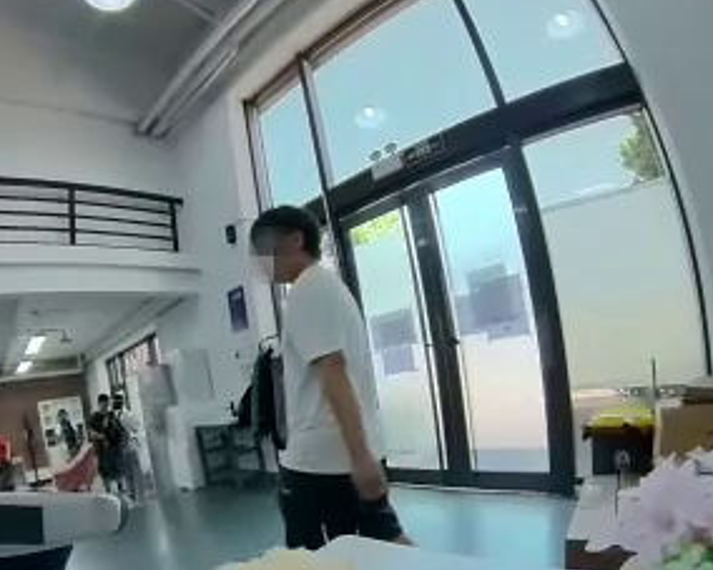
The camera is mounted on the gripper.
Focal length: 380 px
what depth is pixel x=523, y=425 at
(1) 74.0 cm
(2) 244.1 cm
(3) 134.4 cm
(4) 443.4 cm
(2)
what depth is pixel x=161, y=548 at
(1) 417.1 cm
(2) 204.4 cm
(2)
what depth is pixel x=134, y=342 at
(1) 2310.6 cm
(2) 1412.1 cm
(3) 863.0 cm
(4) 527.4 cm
(4)
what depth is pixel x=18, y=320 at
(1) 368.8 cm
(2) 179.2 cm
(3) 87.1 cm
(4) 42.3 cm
(1)
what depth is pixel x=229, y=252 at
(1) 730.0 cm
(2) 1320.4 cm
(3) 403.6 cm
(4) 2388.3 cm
(3)
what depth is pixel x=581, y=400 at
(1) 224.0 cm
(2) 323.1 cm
(1)
